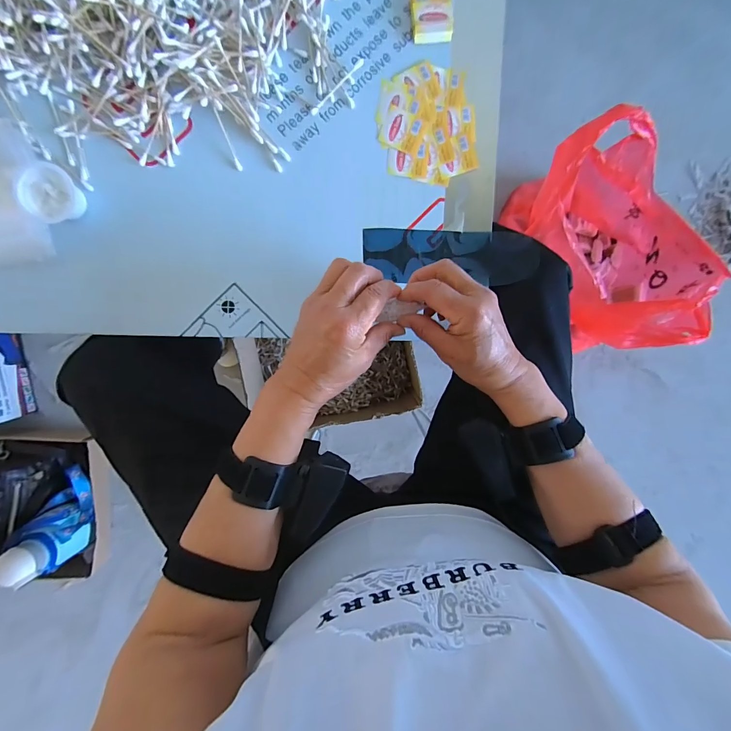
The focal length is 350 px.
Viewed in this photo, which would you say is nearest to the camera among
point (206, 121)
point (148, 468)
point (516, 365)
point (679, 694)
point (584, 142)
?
point (679, 694)

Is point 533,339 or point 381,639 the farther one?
point 533,339

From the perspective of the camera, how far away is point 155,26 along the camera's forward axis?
34.0 centimetres

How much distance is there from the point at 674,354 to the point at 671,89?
2.196ft

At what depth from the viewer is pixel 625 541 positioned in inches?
10.30

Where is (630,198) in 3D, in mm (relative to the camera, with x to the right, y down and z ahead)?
(522, -329, 650)

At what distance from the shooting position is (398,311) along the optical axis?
1.075 feet

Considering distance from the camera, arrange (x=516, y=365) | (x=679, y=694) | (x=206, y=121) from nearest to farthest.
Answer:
(x=679, y=694) → (x=516, y=365) → (x=206, y=121)

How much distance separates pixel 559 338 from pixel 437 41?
34.1 cm

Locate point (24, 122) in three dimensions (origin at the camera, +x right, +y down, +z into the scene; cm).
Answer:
(-32.9, -23.7, 35.7)

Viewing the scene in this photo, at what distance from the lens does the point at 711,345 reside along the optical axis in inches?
33.13

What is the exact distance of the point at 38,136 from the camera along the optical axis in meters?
0.36

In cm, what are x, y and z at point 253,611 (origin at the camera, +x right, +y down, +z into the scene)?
(-8.7, 19.6, 29.4)

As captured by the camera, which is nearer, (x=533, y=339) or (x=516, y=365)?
(x=516, y=365)

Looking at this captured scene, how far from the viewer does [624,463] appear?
97.2cm

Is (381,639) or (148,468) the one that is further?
(148,468)

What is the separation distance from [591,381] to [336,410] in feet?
2.23

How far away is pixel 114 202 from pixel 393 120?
0.30 m

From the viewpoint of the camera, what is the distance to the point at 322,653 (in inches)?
7.36

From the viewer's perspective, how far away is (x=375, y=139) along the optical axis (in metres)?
0.37

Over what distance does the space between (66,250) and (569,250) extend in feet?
2.36

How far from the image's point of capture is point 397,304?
0.33 metres

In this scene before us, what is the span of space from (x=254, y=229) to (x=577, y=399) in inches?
36.73
